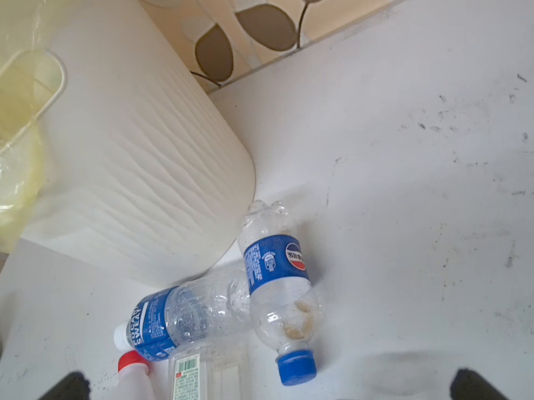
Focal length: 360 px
Prompt: If I flick the white ribbed bin at <145, 198> sideways toward whichever left-or-right border of the image is farthest, does it go right or left?
1. right 2. left
Response: 1

Prompt: If the white ribbed bin at <145, 198> were pushed directly toward the centre of the photo, which way would it move in the image, right or left?
1. left 2. right
Response: 2

